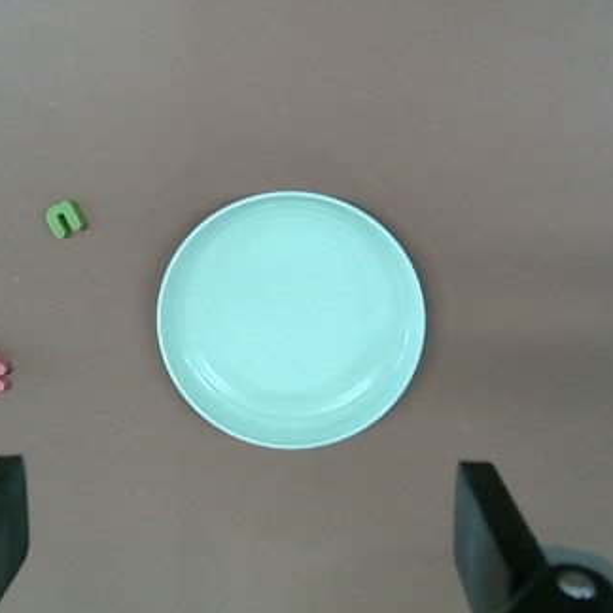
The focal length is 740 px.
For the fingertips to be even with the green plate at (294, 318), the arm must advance 15 inches.
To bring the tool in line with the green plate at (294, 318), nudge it right.
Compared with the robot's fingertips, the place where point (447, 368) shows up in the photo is higher.
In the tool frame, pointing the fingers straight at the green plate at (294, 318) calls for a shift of 1 inch to the right and 3 inches down.
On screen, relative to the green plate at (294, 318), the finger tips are lower.
